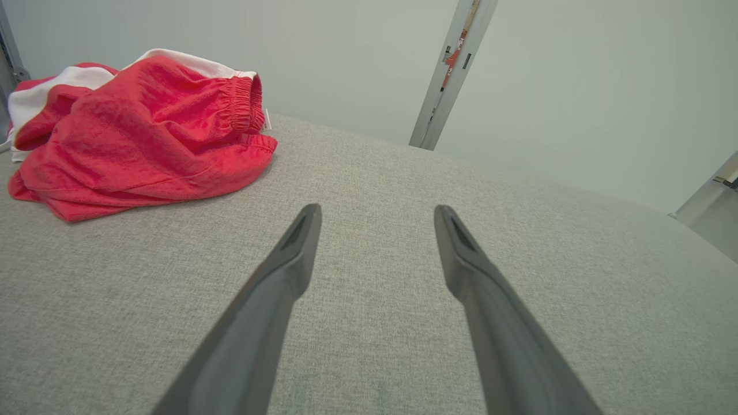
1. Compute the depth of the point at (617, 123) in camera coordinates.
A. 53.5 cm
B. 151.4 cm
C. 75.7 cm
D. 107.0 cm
C
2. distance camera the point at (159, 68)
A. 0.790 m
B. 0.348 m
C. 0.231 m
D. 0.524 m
C
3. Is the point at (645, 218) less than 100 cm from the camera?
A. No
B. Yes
B
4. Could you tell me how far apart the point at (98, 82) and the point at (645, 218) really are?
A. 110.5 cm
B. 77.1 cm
B
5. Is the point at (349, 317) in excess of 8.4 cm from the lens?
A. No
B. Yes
B
